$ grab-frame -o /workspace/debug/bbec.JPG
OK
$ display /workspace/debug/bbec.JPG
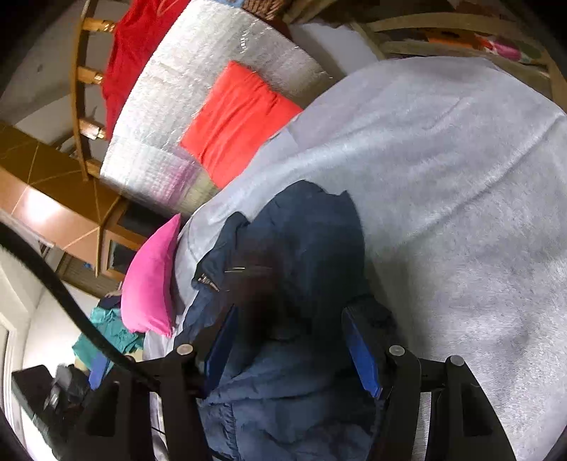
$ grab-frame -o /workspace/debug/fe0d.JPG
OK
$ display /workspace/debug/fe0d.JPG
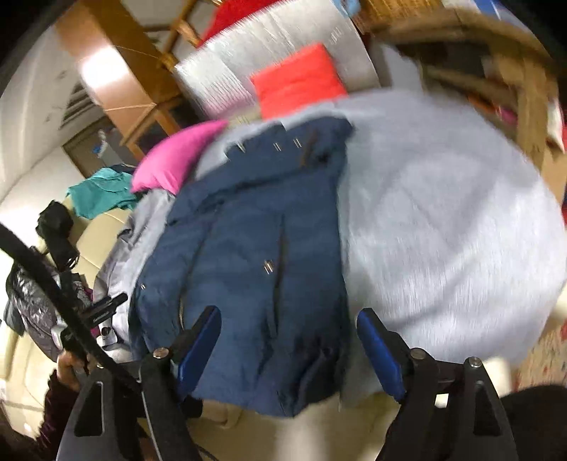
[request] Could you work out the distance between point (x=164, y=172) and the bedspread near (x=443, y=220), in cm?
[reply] 81.2 cm.
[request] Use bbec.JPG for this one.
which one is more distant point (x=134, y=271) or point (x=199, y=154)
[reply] Point (x=199, y=154).
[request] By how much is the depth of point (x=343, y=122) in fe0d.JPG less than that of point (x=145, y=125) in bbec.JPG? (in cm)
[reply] 28.8 cm.
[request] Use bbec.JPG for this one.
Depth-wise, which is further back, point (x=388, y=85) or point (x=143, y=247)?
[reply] Point (x=143, y=247).
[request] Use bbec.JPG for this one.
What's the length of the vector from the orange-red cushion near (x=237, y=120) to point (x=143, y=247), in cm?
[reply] 51.8 cm.
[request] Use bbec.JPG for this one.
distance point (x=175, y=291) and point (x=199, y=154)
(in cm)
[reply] 49.4 cm.
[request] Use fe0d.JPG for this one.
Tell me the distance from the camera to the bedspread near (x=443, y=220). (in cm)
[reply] 17.1 cm.
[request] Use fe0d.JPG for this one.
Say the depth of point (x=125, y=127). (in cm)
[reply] 90.9 cm.
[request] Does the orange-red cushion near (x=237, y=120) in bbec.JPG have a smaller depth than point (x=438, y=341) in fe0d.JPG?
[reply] No.
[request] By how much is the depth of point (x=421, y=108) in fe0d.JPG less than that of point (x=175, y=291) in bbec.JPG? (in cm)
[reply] 27.0 cm.
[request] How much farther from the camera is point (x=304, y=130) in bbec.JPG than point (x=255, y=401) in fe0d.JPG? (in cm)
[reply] 21.9 cm.
